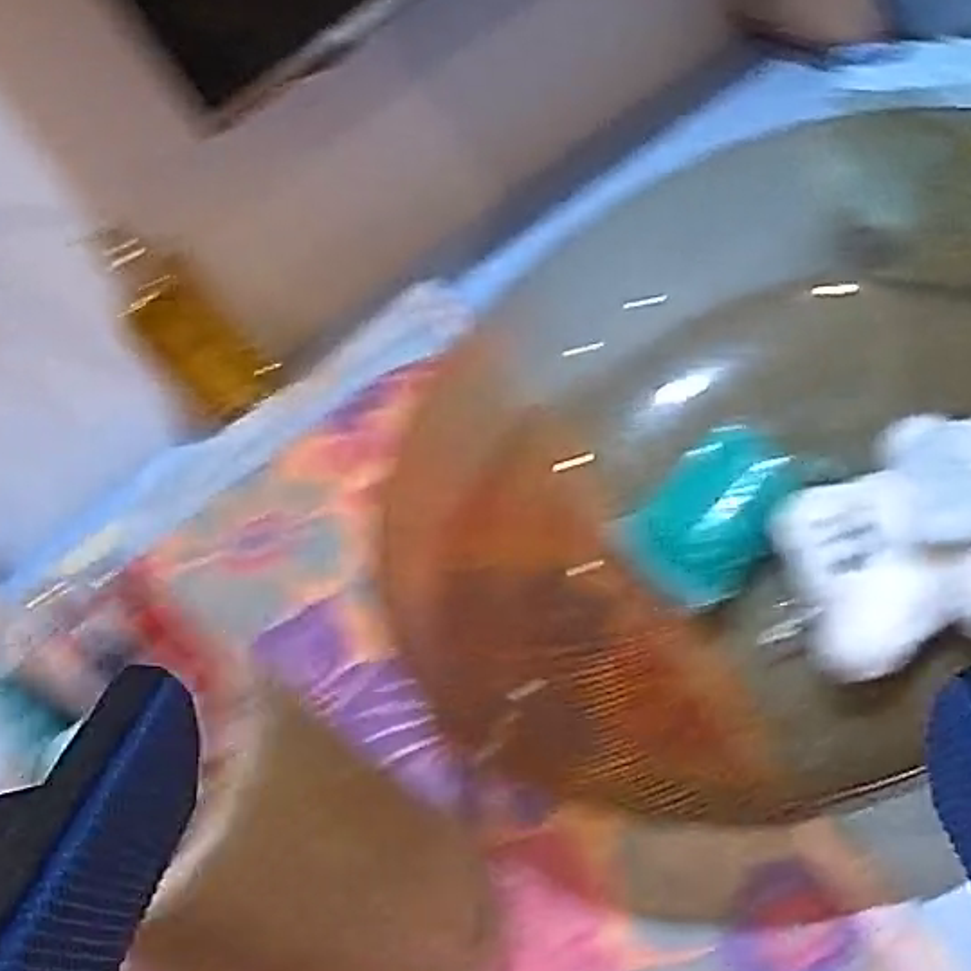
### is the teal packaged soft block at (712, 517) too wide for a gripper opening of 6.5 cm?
No.

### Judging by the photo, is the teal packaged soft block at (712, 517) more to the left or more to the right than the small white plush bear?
Left.

